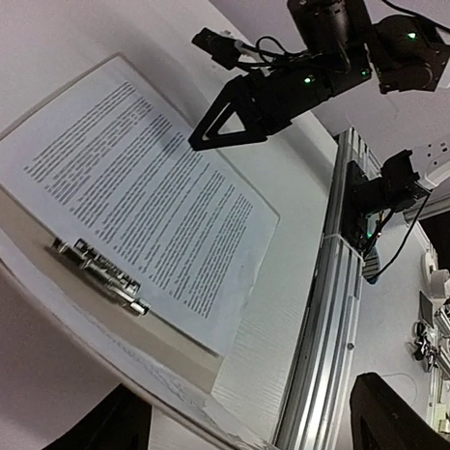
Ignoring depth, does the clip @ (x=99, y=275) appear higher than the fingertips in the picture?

Yes.

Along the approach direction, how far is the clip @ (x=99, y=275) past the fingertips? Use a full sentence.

Looking down the gripper's axis, the fingertips are behind the clip @ (x=99, y=275) by 0.160 metres.

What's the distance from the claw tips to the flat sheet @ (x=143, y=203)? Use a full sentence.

The distance separating the flat sheet @ (x=143, y=203) from the fingertips is 0.261 metres.

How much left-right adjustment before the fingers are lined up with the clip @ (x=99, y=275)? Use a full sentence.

Relative to the jaws, the side-to-side position of the clip @ (x=99, y=275) is 0.133 metres left.

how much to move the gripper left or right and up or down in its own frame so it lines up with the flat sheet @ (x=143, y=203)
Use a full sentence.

The in-plane displacement from the gripper axis to the flat sheet @ (x=143, y=203) amounts to 0.108 metres left and 0.027 metres down.

